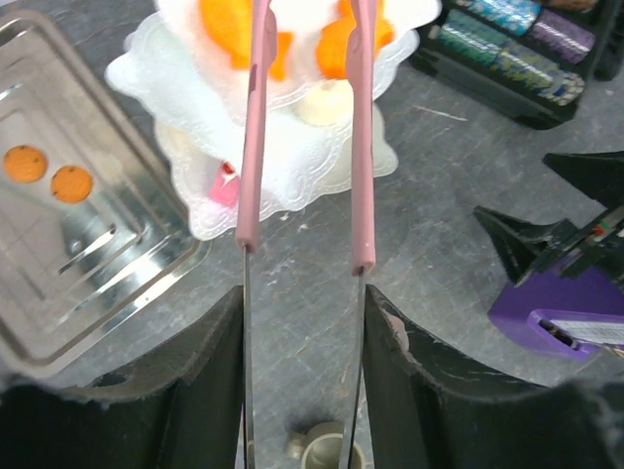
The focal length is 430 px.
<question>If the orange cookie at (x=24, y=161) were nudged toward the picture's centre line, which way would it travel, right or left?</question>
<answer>right</answer>
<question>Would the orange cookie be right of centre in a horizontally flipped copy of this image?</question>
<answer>yes</answer>
